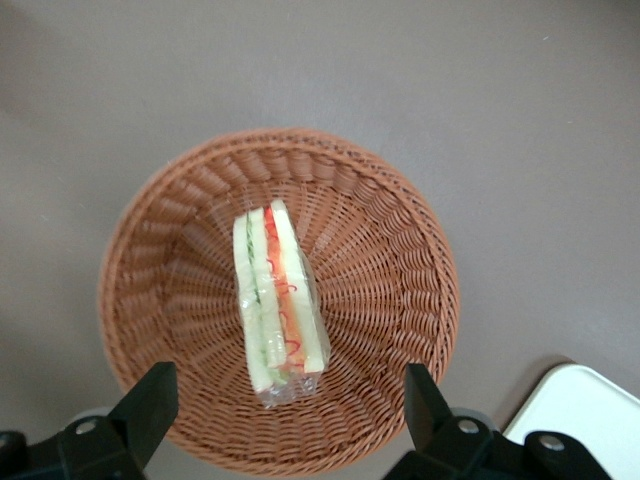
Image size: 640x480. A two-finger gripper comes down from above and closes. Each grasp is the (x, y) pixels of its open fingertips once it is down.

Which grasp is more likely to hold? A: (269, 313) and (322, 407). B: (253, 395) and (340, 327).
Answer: B

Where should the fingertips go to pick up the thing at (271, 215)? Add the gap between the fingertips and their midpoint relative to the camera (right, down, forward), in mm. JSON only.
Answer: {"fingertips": [[221, 333], [335, 300]], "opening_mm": 83, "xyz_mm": [-31, 50, 272]}

